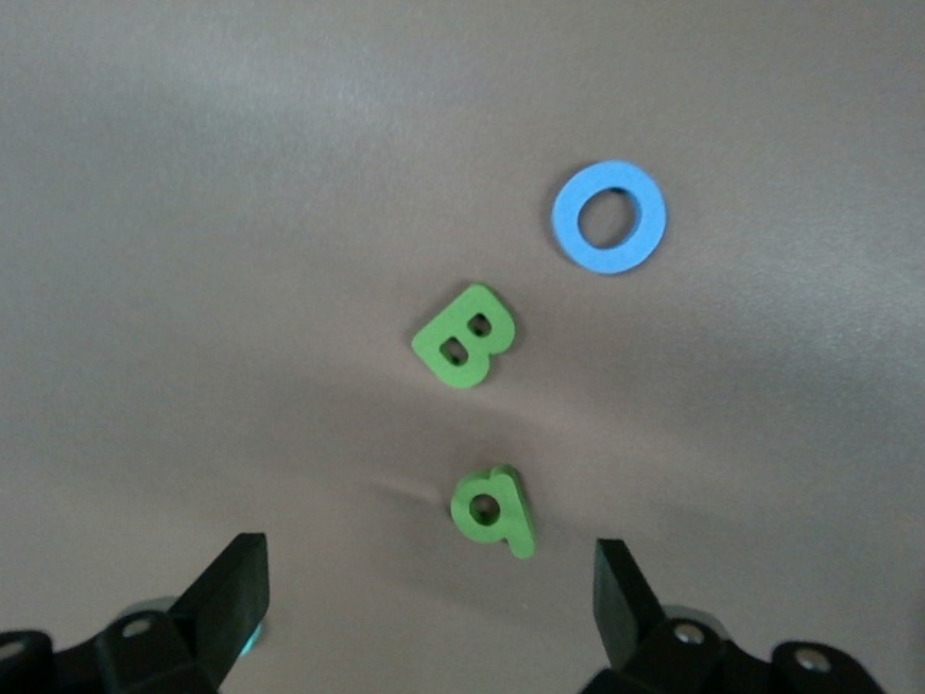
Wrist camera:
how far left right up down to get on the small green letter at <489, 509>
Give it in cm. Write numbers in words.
Two centimetres to the right; zero centimetres up.

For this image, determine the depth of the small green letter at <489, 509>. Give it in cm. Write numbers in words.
Twenty centimetres.

